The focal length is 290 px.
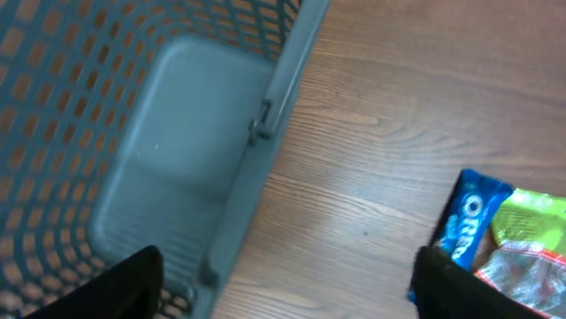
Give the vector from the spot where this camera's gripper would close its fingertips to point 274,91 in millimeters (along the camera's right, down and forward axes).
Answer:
(-4, -73, 69)

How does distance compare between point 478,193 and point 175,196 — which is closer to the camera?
point 478,193

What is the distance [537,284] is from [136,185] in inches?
21.93

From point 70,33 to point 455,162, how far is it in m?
0.500

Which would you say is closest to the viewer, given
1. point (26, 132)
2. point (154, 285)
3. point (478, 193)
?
point (154, 285)

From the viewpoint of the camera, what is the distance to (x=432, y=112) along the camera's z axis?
0.424m

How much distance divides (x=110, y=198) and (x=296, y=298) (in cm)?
31.8

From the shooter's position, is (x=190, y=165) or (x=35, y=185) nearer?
(x=35, y=185)

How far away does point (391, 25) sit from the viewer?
0.445 meters

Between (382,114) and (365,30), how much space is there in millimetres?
137

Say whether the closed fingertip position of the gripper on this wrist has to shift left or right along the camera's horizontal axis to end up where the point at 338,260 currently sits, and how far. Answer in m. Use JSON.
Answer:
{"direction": "right", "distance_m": 0.080}

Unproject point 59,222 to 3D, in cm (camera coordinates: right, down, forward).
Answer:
(-28.2, 7.9, 35.8)

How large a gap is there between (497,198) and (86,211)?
0.555m

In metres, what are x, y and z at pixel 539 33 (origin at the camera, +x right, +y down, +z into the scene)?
(0.374, -0.186, 0.418)

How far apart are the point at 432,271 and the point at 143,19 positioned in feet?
1.472

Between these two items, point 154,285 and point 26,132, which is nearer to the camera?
point 154,285

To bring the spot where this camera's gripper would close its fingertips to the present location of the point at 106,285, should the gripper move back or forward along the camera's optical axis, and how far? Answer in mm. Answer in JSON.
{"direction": "back", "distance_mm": 27}

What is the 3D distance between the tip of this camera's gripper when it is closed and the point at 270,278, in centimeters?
36.2

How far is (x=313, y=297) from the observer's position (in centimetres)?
41.8

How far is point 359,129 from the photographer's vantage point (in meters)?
0.434

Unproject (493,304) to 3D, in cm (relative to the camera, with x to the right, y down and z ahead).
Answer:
(4.4, 3.0, 6.0)

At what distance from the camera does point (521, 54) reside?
41.8cm

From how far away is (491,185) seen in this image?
372 mm

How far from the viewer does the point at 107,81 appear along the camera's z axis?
0.365 metres

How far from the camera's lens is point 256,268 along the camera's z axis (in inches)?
16.98

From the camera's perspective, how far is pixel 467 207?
0.377 metres

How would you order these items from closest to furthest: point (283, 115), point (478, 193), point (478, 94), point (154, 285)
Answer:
point (154, 285) → point (283, 115) → point (478, 193) → point (478, 94)
